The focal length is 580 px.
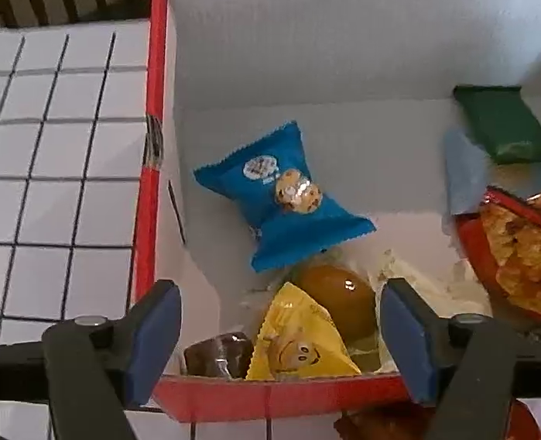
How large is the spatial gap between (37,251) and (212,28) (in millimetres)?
171

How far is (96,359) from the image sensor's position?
0.291ft

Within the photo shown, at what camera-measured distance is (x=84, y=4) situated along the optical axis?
2.987ft

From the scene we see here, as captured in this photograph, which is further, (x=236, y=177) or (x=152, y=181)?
(x=236, y=177)

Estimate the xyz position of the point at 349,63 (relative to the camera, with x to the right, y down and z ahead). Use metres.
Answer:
(0.050, -0.099, 0.357)

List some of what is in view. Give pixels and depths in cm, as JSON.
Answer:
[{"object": "brown wrapped sweet", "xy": [220, 355], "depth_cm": 28.0}, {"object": "box wall", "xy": [288, 393], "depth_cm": 21.2}]

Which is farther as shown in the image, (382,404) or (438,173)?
(438,173)

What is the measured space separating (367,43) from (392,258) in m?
0.145

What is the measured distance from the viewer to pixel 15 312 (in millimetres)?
314

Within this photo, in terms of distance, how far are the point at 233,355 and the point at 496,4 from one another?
0.258 meters

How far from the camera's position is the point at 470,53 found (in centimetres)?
35.7

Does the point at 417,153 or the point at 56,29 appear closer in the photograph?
the point at 417,153

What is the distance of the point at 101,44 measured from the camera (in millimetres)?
417

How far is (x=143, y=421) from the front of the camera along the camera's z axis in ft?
0.942

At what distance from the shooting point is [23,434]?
0.279 m

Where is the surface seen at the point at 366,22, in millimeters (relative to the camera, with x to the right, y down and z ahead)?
(58, -118, 329)

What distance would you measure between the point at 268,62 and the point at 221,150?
6.3 centimetres

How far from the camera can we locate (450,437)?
0.067 meters
